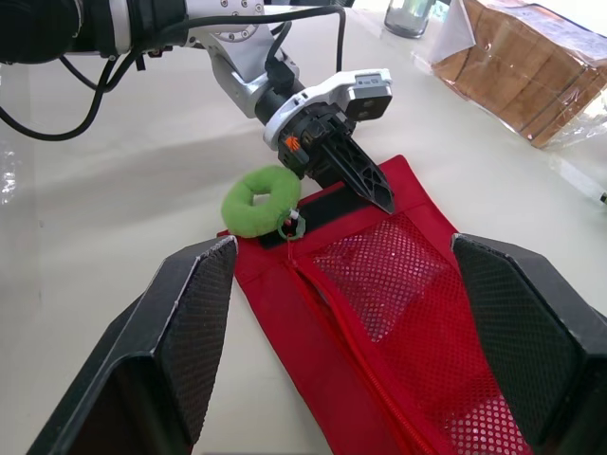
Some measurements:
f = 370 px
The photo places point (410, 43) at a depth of 67 cm.
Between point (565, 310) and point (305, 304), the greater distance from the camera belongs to point (305, 304).
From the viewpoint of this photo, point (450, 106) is 53 cm away.
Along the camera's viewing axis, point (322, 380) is 22 cm out.
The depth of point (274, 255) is 29 cm.
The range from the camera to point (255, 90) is 31 cm.
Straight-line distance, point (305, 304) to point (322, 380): 6 cm.
